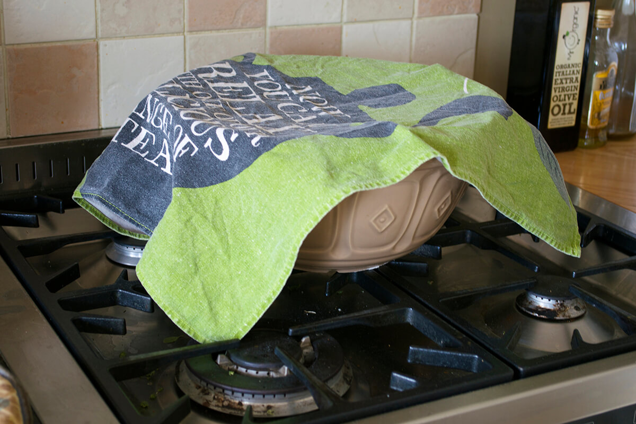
real length of the glass bottle with golden liquid @ 599,82 (millimetres)? Leave out the unit.
=> 200
depth from camera for the glass bottle with golden liquid @ 599,82
Report lengths in millimetres. Leave out the unit.
=> 1532
Is the width of the glass bottle with golden liquid @ 599,82 above 60 millimetres? Yes or no?
=> no
